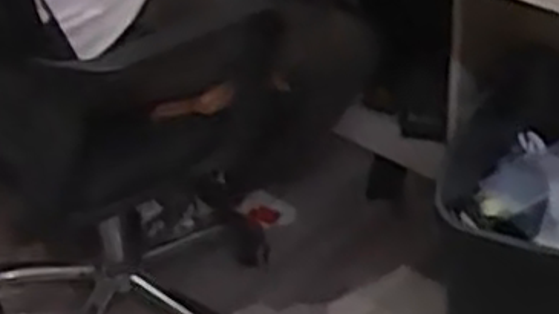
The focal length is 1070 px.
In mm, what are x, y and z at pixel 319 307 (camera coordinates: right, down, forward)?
(73, 280, 2005)

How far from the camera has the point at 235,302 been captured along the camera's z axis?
2.04m

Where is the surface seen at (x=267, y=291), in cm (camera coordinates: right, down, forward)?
(-2.4, 25.6, 203.2)

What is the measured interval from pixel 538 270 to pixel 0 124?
0.96 m

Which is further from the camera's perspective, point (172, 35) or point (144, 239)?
point (144, 239)

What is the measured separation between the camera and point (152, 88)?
1520 millimetres

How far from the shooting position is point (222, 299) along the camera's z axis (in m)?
2.02

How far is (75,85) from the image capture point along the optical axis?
4.542 feet

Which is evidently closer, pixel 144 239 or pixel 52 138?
pixel 52 138

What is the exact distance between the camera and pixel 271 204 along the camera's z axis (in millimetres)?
2209

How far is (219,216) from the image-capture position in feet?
6.73

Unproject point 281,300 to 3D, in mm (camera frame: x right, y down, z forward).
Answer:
(2, 272, 2022)

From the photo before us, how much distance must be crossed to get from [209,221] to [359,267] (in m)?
0.30

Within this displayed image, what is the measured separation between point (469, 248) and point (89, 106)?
88.1cm

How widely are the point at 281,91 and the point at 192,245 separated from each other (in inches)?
18.34

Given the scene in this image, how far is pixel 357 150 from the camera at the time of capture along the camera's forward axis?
2248mm

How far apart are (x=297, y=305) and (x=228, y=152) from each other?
56.0cm

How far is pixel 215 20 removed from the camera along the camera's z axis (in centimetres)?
144.2

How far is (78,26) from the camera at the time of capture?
58.33 inches

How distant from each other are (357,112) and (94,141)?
0.91 m
